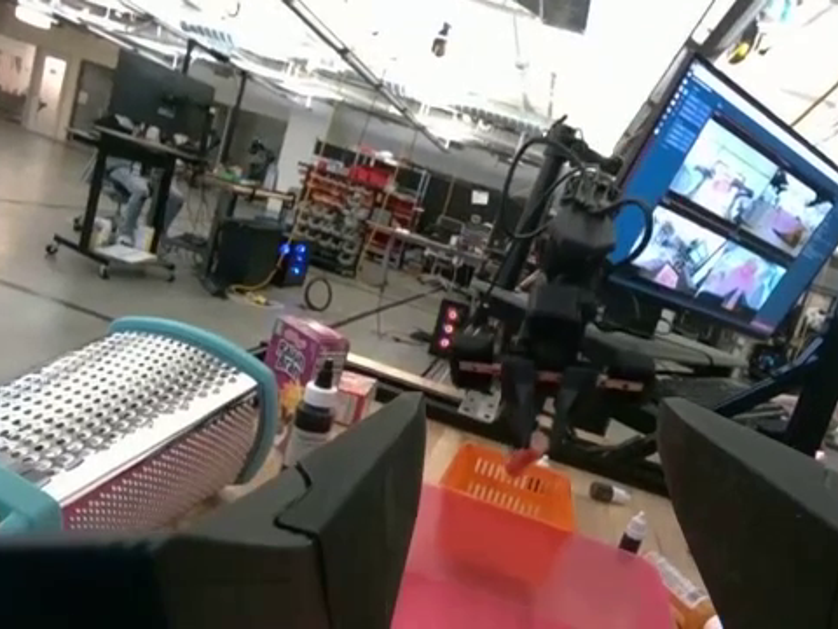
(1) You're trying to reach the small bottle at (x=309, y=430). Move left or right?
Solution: left
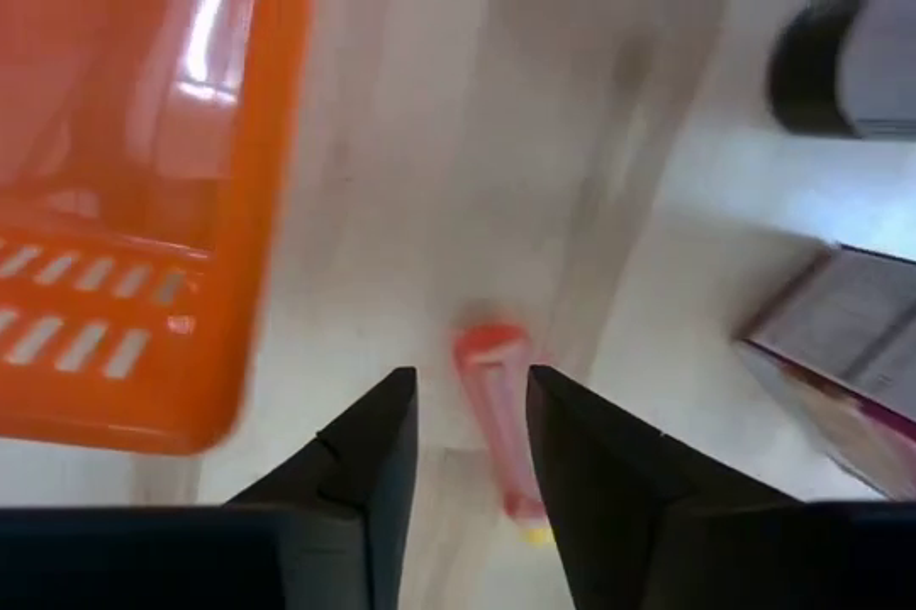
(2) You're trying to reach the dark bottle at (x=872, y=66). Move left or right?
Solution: right
